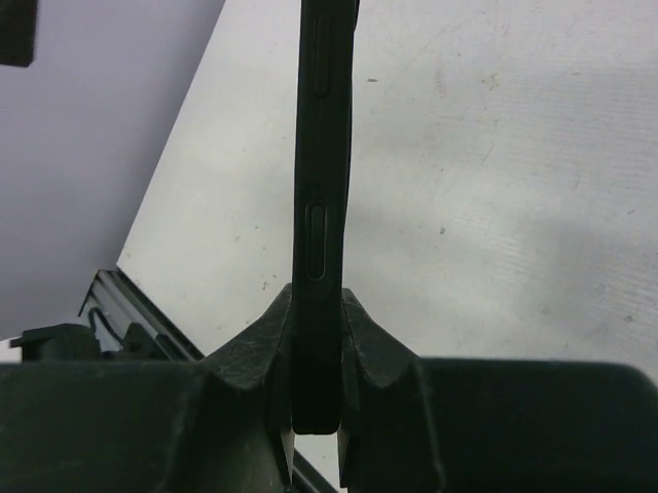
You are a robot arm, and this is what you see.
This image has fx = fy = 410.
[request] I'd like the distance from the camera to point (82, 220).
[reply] 67 centimetres
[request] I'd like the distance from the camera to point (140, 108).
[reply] 67 centimetres
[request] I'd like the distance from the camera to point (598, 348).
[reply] 23 centimetres
